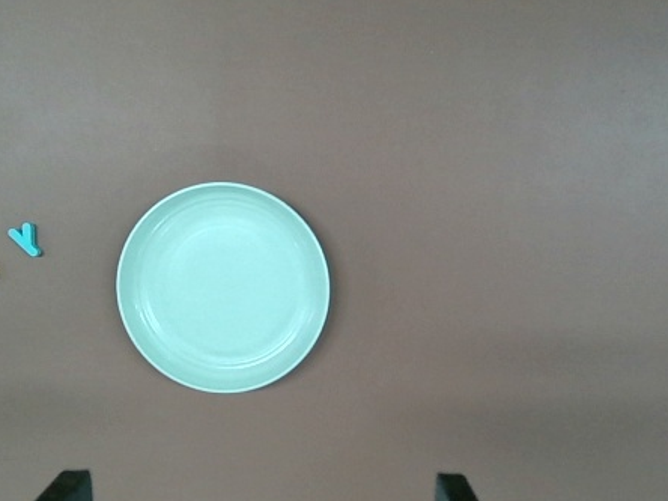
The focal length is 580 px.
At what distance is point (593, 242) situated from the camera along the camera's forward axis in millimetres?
567

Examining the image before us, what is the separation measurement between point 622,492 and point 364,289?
1.100ft

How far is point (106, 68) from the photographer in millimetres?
543

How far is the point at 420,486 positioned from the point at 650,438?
234mm

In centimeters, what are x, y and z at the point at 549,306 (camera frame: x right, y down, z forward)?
(20.9, 5.4, 57.2)

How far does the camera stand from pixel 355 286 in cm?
56.6

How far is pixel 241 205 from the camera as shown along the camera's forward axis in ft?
1.80

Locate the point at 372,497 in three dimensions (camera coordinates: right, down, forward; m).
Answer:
(0.039, 0.252, 0.585)

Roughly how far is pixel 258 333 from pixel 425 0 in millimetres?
347

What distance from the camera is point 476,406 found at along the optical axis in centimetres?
57.9

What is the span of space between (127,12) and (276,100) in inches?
6.30

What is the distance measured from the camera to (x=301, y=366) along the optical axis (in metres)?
0.57

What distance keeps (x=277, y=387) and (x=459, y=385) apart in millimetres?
180

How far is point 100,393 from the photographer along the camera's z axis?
571 mm

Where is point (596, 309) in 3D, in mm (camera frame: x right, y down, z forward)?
(254, 57, 572)

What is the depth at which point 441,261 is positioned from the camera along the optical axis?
1.856 feet

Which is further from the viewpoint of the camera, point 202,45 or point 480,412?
point 480,412

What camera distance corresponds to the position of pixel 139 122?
1.799ft

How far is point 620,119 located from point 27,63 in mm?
559
